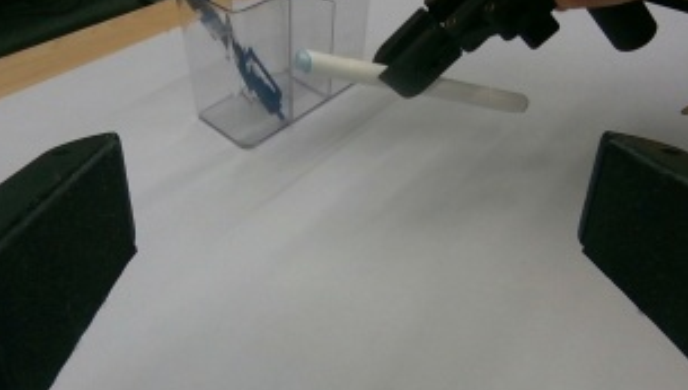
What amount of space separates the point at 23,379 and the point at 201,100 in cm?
29.6

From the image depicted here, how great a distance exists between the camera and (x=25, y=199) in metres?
0.065

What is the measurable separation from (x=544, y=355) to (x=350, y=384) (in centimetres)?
9.5

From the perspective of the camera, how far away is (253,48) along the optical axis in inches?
11.33

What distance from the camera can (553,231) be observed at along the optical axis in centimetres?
29.9

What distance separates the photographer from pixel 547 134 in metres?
0.364

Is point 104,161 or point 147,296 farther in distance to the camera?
point 147,296

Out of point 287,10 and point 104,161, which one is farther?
point 287,10

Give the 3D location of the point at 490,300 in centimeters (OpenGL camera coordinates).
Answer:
(7.7, -5.5, -26.3)

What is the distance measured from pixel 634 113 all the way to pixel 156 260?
14.32 inches

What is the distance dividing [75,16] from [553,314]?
80.92 inches

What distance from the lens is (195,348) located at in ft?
0.772

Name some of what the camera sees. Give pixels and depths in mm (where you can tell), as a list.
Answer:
- clear organizer [280,39]
- blue pen [219,30]: 277 mm
- table [319,287]: 263 mm

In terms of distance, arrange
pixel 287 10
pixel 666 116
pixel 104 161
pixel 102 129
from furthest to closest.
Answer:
pixel 666 116 > pixel 102 129 > pixel 287 10 > pixel 104 161

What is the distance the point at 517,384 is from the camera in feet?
0.763

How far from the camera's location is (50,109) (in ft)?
1.172

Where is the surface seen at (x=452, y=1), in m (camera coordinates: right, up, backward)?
(0.060, 0.107, -0.268)

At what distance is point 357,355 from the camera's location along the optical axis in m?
0.238
